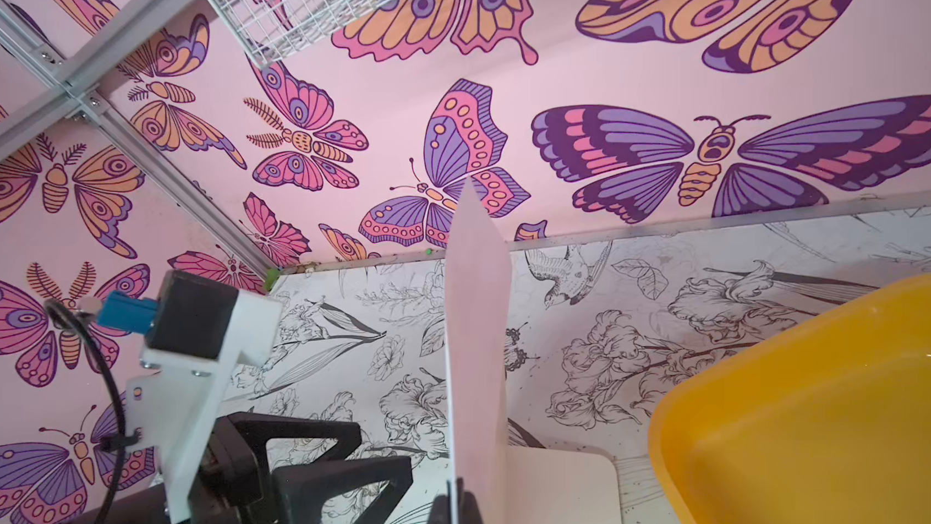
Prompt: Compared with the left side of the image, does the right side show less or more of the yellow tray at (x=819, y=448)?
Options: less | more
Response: more

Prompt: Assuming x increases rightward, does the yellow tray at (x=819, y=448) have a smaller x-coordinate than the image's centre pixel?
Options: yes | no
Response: no

